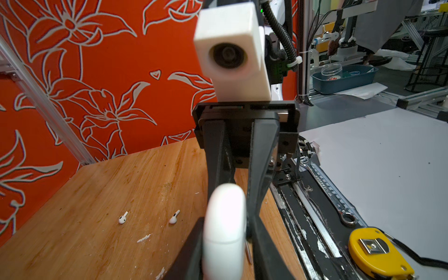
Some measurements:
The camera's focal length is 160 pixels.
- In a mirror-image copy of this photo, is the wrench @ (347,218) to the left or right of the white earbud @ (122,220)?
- left
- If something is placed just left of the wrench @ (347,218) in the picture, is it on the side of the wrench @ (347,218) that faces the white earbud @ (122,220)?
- yes
